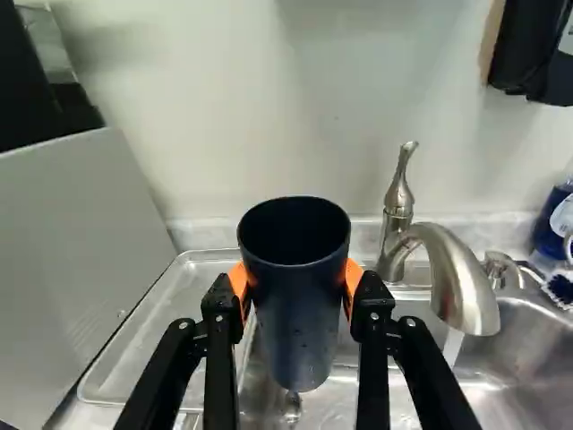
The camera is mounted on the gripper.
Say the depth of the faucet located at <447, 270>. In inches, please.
7.6
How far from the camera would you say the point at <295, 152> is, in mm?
431
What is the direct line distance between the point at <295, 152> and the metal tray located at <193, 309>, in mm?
374
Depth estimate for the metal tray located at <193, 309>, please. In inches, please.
16.8
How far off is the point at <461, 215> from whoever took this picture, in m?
0.461
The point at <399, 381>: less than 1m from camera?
Yes
